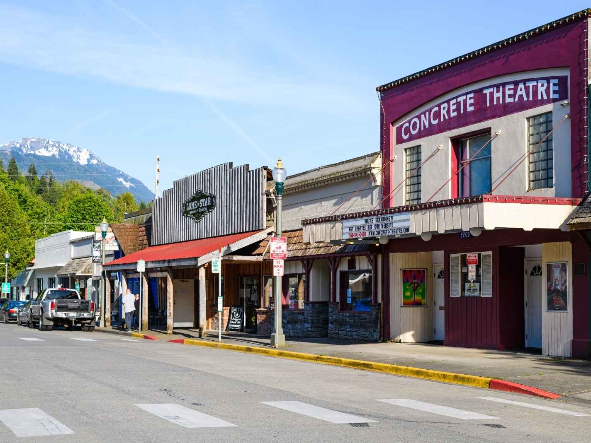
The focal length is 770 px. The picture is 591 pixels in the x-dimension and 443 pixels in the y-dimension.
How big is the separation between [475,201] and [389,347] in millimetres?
6419

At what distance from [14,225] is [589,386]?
6145 cm

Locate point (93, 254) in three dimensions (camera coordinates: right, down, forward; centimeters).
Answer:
(-1020, 169, 3899)

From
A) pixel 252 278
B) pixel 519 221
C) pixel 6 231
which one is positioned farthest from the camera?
pixel 6 231

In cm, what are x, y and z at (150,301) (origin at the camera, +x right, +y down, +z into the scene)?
(-723, 399, 3857)

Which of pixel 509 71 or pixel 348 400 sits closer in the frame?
pixel 348 400

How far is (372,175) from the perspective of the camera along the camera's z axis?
23.6 metres

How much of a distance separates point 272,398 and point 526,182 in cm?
958

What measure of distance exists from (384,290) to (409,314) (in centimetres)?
105

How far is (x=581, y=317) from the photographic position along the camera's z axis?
16746mm

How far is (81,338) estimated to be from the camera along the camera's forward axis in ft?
87.6

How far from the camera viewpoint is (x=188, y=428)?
8678 millimetres

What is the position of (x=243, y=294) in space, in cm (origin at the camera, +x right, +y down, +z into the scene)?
(-208, 293, 3091)

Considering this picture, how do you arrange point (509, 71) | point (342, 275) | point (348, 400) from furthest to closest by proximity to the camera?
point (342, 275) > point (509, 71) > point (348, 400)

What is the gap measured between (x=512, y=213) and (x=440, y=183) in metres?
5.20

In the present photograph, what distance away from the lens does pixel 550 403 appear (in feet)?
39.0

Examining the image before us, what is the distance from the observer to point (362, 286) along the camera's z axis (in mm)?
24194

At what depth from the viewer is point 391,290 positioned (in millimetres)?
22973

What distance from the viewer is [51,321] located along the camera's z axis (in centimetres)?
3239

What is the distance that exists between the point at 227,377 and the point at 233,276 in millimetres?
16947

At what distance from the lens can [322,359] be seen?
18.5m

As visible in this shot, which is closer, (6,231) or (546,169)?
(546,169)

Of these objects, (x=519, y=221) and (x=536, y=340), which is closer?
(x=519, y=221)
